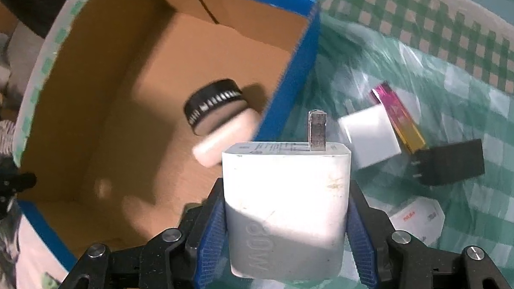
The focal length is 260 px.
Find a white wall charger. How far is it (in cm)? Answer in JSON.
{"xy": [286, 207], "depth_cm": 10.2}
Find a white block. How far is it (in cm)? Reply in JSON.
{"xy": [367, 136], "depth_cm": 23.0}
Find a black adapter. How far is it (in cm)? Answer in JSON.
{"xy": [452, 162], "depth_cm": 20.5}
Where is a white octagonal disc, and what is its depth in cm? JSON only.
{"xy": [418, 220], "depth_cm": 21.7}
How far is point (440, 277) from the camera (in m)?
0.062
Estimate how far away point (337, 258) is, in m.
0.103
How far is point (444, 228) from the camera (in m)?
0.229
